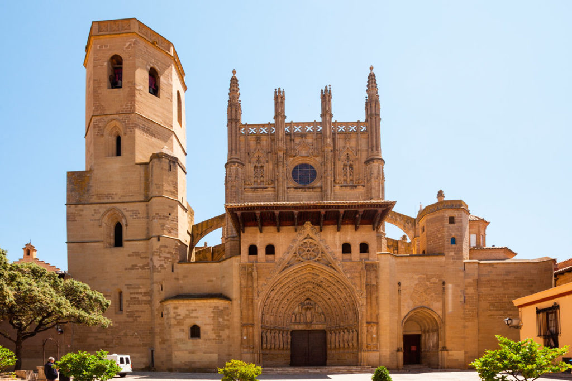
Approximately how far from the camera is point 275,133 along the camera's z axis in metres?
34.2

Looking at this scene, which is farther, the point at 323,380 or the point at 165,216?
the point at 165,216

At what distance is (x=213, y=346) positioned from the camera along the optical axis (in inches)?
1049

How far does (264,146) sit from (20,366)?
17.0m

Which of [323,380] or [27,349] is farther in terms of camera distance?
[27,349]

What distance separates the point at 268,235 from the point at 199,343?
19.1 feet

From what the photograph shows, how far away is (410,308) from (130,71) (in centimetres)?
1816

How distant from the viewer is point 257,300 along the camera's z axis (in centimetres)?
2714

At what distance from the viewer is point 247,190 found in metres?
33.8

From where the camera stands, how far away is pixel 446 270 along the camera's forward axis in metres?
27.9

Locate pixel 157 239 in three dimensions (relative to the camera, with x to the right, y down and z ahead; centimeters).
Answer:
(-618, 233, 2848)

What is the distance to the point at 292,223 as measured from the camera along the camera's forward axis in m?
28.1

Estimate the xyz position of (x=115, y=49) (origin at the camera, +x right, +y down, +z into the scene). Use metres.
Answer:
(-8.77, -7.26, 30.59)

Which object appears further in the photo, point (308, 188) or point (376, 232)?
point (308, 188)

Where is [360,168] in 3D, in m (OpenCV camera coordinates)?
(4.22, -1.24, 33.78)

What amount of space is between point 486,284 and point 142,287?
53.7 ft

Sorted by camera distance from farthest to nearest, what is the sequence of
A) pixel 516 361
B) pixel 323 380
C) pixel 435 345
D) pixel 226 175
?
pixel 226 175
pixel 435 345
pixel 323 380
pixel 516 361

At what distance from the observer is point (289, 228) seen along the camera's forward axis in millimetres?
28047

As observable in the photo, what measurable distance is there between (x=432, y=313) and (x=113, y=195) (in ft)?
54.0

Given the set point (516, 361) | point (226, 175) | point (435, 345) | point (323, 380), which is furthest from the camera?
point (226, 175)

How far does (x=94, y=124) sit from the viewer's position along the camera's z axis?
98.9ft

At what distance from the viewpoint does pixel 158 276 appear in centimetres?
2817

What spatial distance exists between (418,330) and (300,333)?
5.79 m
